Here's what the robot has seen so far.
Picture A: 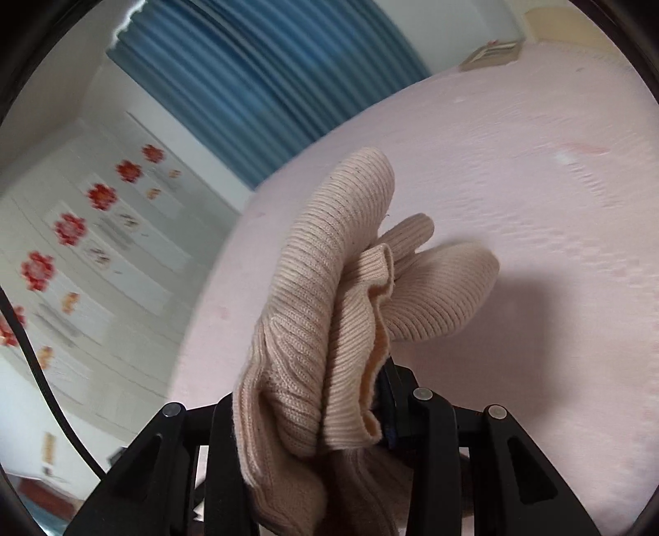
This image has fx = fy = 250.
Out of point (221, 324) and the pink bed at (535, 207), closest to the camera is the pink bed at (535, 207).
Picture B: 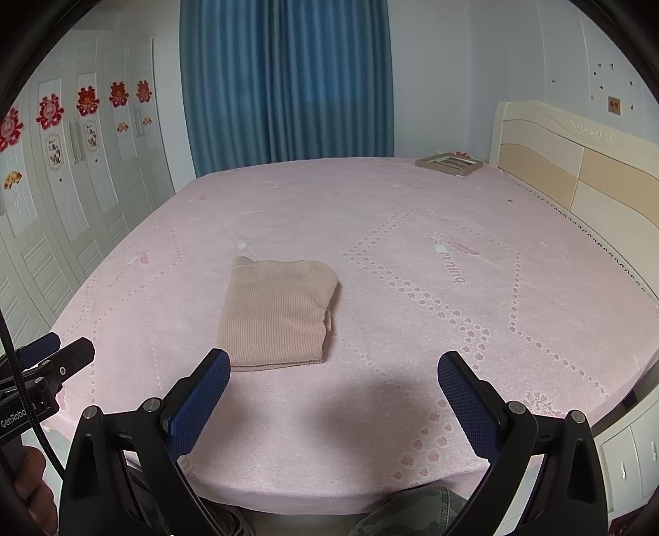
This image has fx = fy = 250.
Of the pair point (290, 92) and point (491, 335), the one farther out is point (290, 92).
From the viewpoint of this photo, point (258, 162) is 205.6 cm away.
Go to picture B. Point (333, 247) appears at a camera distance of 69.0 cm.
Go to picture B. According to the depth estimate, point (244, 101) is 168.7 cm from the camera.
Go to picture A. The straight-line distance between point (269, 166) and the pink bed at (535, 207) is 214.5 cm.
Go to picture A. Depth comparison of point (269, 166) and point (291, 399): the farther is point (269, 166).
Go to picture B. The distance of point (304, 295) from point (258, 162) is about 201.0 cm.
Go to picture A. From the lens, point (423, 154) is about 56.3 cm away.
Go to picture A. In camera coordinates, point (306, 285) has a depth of 8.9 cm.
